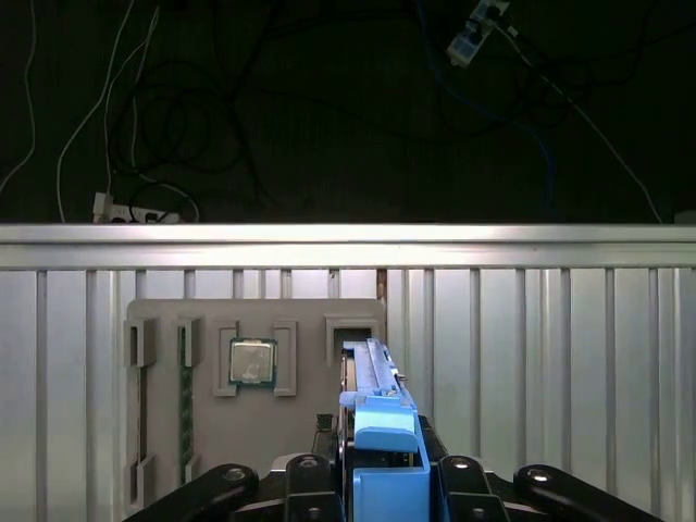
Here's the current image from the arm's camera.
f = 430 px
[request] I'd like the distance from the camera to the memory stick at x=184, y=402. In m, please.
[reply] 0.329
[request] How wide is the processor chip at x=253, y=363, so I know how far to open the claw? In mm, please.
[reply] 35
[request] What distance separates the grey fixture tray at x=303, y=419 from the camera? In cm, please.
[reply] 34.8
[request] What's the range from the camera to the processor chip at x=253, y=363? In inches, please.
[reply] 13.2
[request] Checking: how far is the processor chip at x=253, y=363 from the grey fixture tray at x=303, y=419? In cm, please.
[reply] 6.2
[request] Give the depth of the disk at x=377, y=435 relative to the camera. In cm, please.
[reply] 12.0
